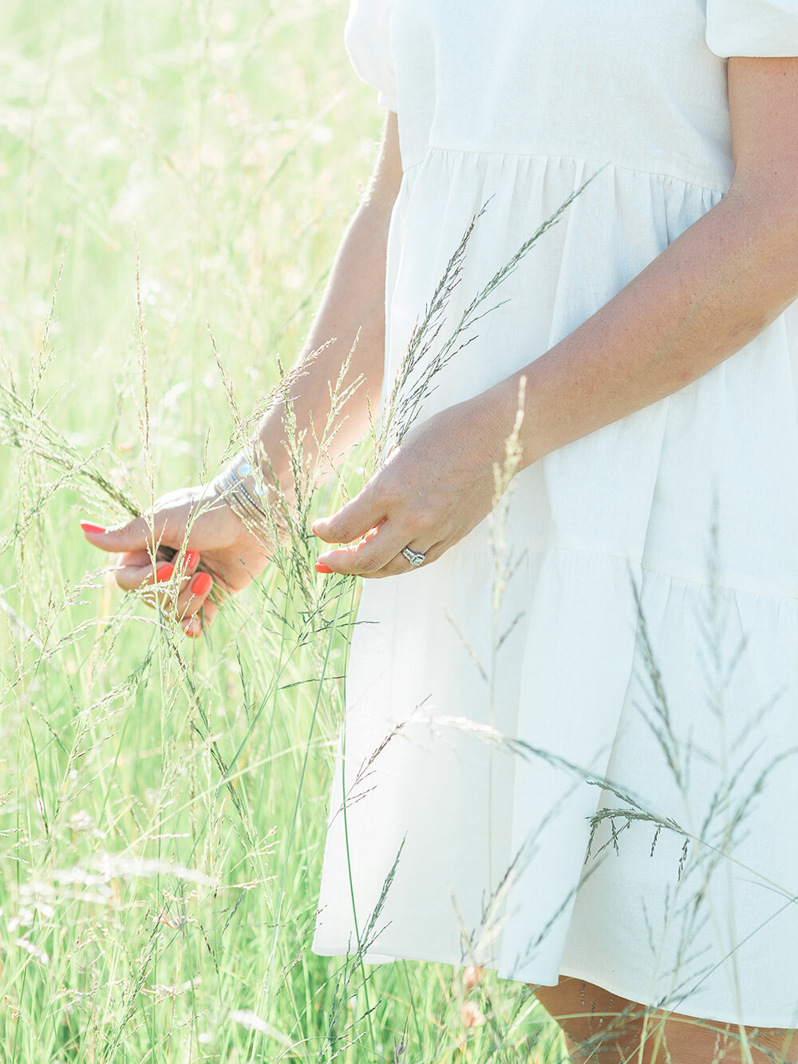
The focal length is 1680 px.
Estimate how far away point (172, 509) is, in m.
1.340
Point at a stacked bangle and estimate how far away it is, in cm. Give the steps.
Location: (247, 500)
Endpoints: (229, 467), (271, 542)
Size in pixels = √((271 - 229)² + (542 - 467)²) = 86 px
True size ≈ 6.6 cm
Distance = focal length × true size / size in pixels = 1680 × 6.6 / 86 = 128.9 cm
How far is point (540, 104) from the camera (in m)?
1.188
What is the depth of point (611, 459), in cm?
118.2
